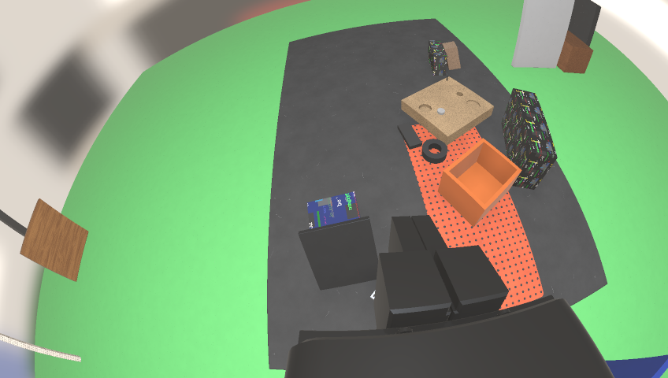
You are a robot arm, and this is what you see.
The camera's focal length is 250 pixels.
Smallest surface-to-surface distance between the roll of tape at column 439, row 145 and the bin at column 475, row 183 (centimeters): 4.9
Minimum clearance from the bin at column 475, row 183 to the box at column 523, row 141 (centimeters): 1.3
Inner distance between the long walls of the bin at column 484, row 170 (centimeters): 9.4
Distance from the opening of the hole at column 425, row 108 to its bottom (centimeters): 0.9
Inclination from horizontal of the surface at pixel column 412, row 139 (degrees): 1
